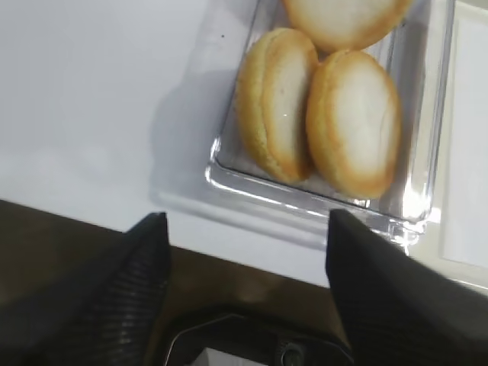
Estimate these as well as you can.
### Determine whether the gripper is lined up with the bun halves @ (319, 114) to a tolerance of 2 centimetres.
no

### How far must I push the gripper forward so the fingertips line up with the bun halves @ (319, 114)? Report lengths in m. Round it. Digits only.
0.10

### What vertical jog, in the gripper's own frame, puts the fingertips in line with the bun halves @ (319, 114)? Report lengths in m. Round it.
0.02 up

